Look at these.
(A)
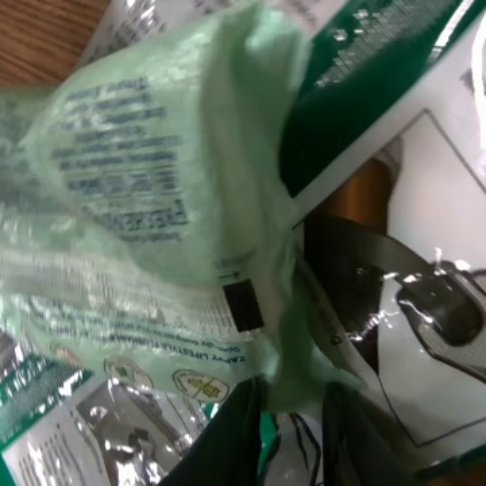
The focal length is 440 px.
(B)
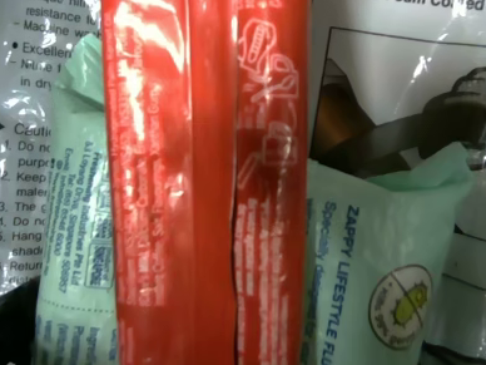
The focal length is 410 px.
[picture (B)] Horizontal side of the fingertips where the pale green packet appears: right
